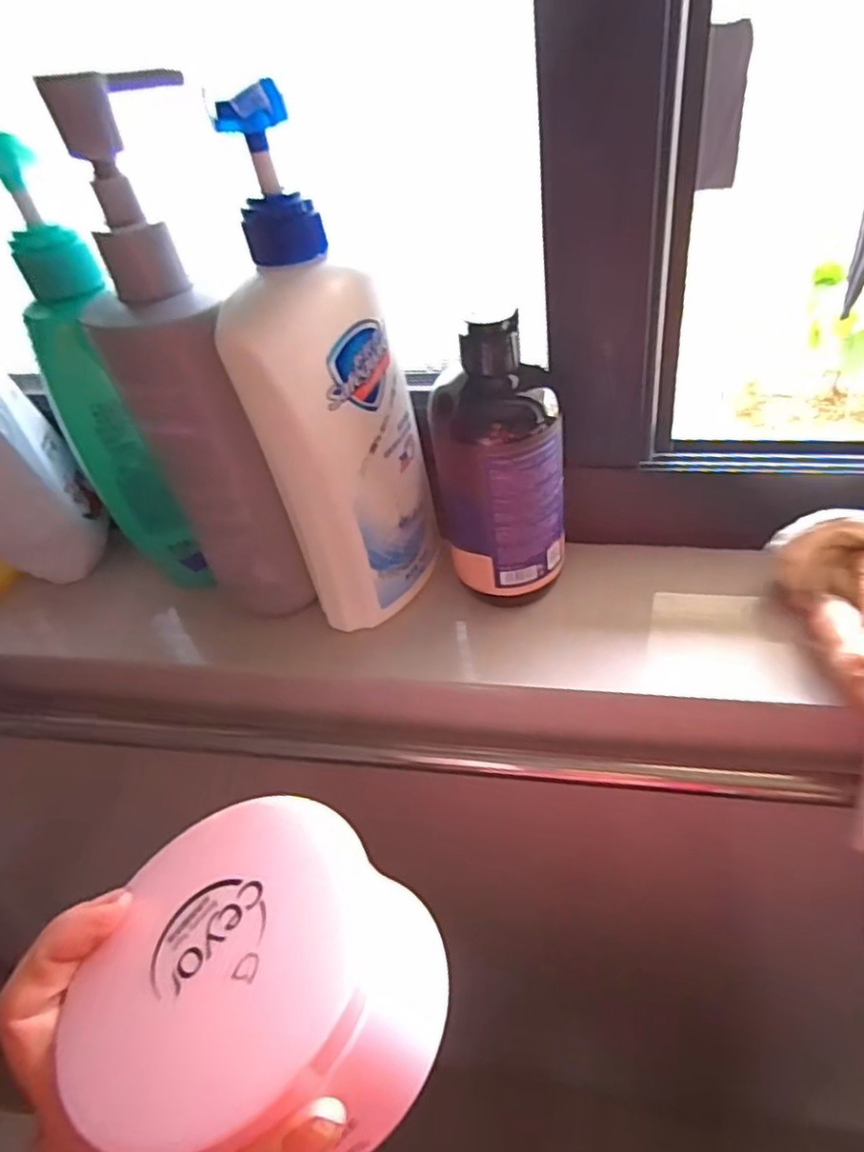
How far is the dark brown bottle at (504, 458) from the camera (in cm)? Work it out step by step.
Edge pixels: (485, 321), (516, 605)
True size: about 15.9 cm
Size in pixels = sqrt((516 - 485)^2 + (605 - 321)^2) = 286 px
Focal length: about 650 px
Depth = focal length * true size / size in pixels = 650 * 15.9 / 286 = 36.1 cm
